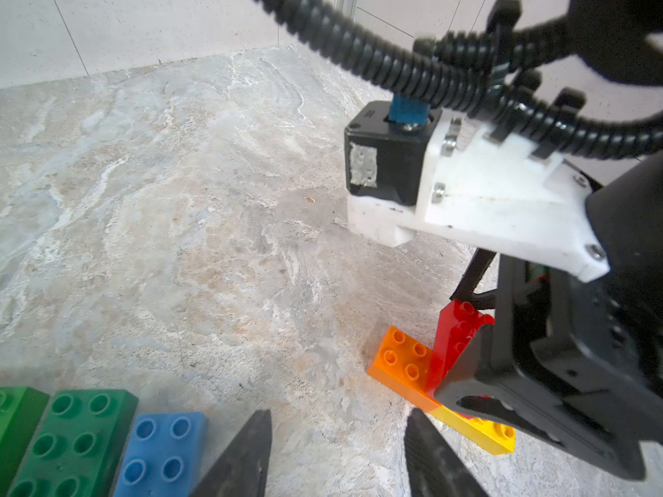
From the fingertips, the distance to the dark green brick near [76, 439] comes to 135 mm.
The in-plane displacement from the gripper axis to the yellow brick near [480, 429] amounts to 85 mm right and 72 mm down.
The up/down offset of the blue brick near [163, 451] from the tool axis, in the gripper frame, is 55 mm down.
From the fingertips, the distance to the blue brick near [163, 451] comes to 106 mm.
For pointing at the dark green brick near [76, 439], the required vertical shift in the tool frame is down.
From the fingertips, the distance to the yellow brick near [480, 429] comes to 120 mm.
